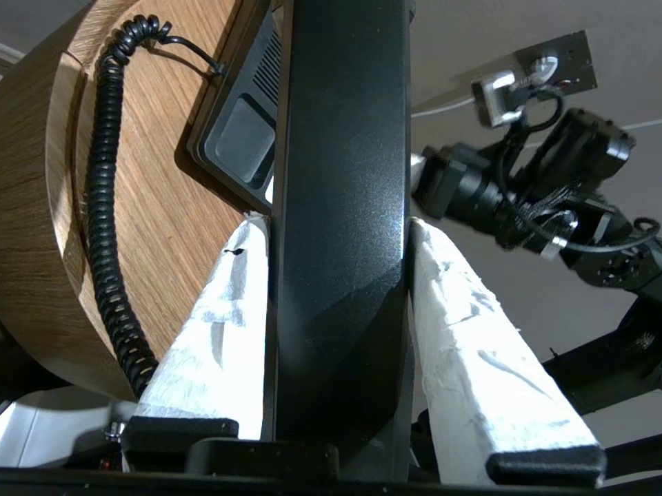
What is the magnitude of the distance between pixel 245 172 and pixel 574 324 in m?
0.779

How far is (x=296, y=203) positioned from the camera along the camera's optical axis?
0.099 meters

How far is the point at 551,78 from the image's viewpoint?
2.427 ft

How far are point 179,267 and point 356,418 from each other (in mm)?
259

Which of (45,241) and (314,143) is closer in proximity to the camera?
(314,143)

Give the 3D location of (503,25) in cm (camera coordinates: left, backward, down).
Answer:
(-23.3, -63.6, -30.2)

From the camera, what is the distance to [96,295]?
0.256m

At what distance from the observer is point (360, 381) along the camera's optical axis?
0.096 meters

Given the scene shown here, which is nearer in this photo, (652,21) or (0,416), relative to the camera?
(0,416)

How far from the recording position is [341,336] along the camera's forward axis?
0.096 m

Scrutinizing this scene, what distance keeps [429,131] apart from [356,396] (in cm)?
95.4

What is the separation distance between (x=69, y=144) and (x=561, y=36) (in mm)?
656

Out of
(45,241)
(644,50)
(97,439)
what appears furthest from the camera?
(644,50)

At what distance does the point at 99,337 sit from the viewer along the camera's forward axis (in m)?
0.265

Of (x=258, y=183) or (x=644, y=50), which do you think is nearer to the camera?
(x=258, y=183)

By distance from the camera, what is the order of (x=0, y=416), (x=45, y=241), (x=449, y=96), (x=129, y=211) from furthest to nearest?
(x=449, y=96) > (x=0, y=416) > (x=129, y=211) > (x=45, y=241)

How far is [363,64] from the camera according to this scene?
10.5 cm

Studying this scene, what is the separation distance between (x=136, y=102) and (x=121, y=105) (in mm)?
23

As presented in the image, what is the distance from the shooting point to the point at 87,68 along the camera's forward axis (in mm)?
271

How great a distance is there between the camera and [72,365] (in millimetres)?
318

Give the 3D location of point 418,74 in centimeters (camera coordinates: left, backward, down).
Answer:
(-14.2, -75.7, -28.5)

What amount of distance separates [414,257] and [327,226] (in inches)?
0.78

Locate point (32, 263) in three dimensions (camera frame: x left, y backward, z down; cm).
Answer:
(18.5, -26.6, 1.0)
